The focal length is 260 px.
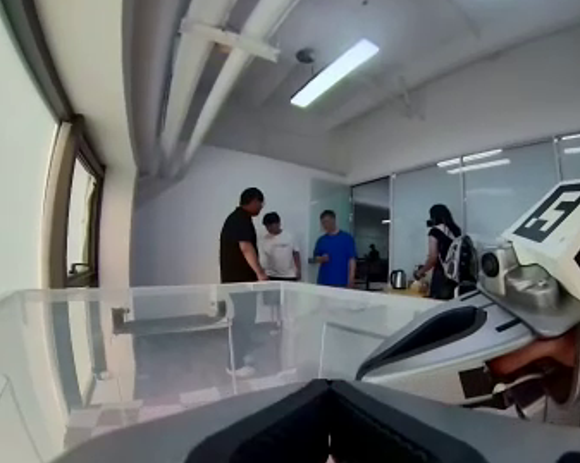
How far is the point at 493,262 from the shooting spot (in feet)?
0.48

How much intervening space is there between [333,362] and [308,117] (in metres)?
4.24

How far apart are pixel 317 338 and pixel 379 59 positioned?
10.811 feet

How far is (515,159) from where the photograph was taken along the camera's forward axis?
2122mm

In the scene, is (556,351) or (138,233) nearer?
(556,351)

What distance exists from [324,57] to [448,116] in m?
1.66

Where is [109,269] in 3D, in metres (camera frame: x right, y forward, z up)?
(-1.523, 1.988, -0.289)

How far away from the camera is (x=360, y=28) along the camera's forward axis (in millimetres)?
2242

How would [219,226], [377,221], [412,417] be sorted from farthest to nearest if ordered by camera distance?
[377,221] > [219,226] > [412,417]

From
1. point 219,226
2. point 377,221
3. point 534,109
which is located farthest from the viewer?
point 377,221

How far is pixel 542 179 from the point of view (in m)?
1.87

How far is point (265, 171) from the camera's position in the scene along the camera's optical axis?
12.263 feet

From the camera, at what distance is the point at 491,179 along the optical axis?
2.37 m

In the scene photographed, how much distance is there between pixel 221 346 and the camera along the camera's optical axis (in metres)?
0.39

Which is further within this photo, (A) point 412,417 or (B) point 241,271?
(B) point 241,271

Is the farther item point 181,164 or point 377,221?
point 377,221

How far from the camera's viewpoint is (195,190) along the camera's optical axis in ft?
10.75

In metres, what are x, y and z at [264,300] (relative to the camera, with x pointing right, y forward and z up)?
(-0.047, 0.450, -0.121)

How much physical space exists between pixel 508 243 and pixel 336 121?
13.929 ft

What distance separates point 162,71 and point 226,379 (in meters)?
1.47

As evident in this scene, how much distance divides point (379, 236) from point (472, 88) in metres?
2.41

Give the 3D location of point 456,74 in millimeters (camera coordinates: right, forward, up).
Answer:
(1987, 2590, 2008)

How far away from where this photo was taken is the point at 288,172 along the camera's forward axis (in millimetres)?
3890
